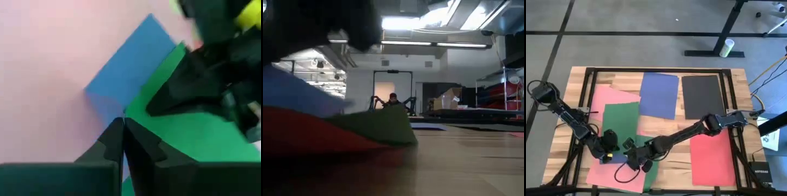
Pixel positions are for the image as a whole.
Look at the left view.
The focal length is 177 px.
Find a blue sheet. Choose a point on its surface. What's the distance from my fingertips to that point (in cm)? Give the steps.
Where the fingertips would meet: at (125, 128), depth ≈ 10.9 cm
Blue sheet: at (125, 81), depth ≈ 19.8 cm
Forward = object depth - fingertip depth = 19.8 - 10.9 = 8.9 cm
Right of the fingertips ≈ 0.9 cm
Down from the fingertips ≈ -3.7 cm
Total distance = √(forward² + right² + down²) = √(8.9² + 0.9² + (-3.7)²) = 9.7 cm
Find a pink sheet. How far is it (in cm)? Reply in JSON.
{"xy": [5, 65], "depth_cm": 14.5}
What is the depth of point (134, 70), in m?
0.205
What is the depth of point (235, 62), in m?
0.151
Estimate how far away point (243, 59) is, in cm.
14.8
